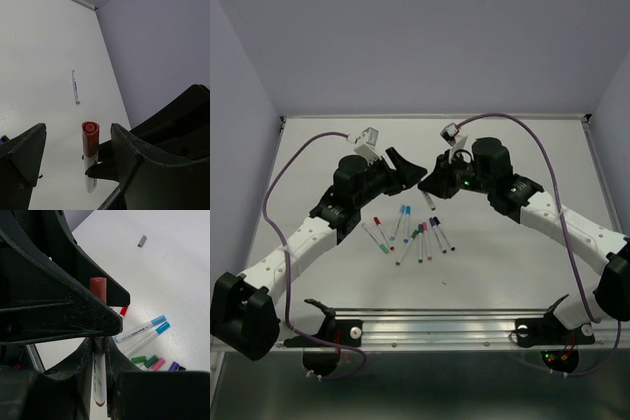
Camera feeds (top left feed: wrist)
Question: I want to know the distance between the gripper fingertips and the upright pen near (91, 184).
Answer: 7 cm.

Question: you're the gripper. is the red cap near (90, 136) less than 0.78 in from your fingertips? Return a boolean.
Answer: False

